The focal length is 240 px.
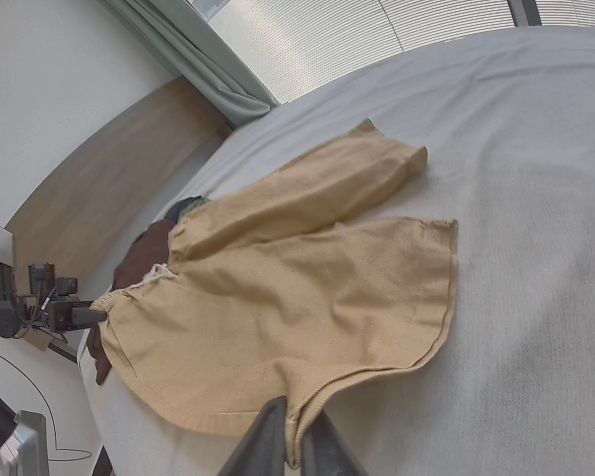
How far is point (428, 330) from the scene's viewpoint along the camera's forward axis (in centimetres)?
13.1

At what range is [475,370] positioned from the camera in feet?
0.348

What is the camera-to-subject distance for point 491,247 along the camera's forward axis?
0.150 metres

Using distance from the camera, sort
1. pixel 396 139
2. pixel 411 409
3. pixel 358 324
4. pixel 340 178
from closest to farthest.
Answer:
pixel 411 409, pixel 358 324, pixel 340 178, pixel 396 139

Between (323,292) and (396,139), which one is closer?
(323,292)

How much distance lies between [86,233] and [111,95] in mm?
710

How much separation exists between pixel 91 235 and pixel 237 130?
938 mm

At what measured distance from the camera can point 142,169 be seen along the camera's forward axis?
0.975m

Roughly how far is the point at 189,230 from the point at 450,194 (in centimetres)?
40.8

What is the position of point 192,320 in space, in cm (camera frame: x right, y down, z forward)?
(-12.8, 9.8, 26.0)

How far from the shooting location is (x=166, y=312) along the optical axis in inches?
11.13

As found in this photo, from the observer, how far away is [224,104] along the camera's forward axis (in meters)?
1.188

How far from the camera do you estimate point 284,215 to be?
285 mm

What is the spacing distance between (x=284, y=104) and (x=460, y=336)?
133.3 cm

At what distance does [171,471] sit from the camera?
0.146 meters

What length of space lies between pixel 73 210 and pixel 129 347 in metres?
0.860

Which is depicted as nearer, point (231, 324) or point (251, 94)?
point (231, 324)

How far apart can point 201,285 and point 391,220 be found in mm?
245

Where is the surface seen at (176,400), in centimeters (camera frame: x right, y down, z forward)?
(-11.7, 15.1, 17.6)

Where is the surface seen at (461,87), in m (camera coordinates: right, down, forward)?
(0.296, -0.285, 0.351)

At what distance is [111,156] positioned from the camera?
0.872 meters

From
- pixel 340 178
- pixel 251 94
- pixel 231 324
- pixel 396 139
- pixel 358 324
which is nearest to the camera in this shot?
pixel 358 324
